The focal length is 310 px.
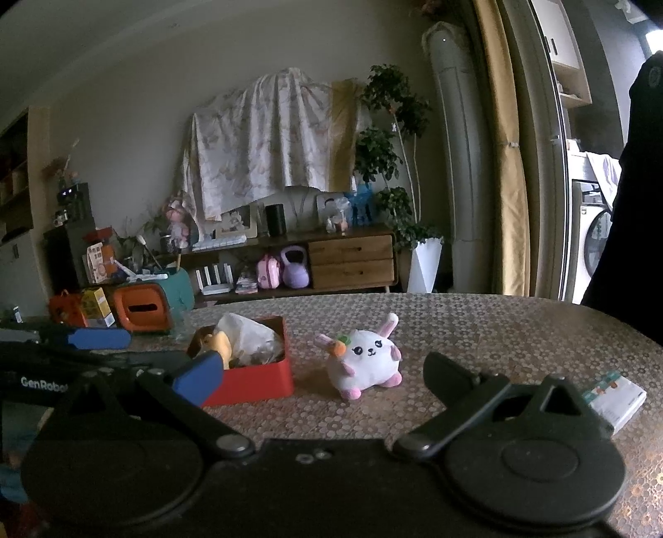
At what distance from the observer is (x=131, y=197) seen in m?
2.129

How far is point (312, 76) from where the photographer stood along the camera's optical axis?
1764 mm

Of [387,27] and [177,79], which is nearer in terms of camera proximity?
[387,27]

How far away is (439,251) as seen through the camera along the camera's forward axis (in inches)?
72.85

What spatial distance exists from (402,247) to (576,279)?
1.127 m

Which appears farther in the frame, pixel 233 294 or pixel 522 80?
pixel 233 294

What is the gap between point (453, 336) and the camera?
1.856ft

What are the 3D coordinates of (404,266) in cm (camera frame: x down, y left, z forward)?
(-10.1, -49.1, 187.1)

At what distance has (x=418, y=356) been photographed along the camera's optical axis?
51.7 centimetres

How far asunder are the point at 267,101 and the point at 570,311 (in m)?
2.022

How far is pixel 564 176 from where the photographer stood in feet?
3.836

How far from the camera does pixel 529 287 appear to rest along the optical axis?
59.65 inches

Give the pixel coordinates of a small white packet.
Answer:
(613, 397)

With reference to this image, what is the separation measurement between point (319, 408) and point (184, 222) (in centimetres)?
207.1

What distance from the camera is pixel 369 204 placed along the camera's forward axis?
6.673ft

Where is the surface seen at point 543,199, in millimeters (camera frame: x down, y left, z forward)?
(-450, -1177, 1320)

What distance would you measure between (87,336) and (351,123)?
197.9cm

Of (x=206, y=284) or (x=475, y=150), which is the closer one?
(x=475, y=150)
